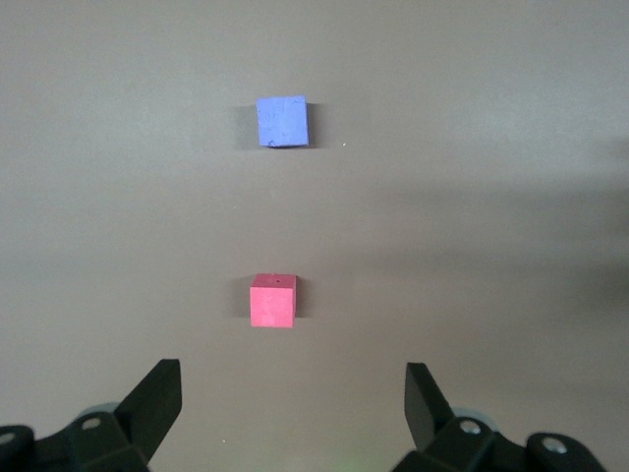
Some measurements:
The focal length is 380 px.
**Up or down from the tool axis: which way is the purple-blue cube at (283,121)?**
To aim directly at the purple-blue cube at (283,121), the end effector must shift, in its own frame, up.

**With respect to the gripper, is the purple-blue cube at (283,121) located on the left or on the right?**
I'd say left.

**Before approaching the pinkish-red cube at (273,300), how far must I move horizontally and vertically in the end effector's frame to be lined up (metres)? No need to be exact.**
It's 0.05 m left and 0.05 m down in the gripper's frame.

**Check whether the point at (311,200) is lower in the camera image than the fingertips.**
No.

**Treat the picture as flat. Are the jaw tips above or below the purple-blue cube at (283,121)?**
The jaw tips appear below the purple-blue cube at (283,121) in the picture.

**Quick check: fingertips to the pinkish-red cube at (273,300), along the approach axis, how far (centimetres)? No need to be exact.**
About 36 cm along the axis.

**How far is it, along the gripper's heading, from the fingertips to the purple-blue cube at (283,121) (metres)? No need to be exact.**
It's 0.33 m.

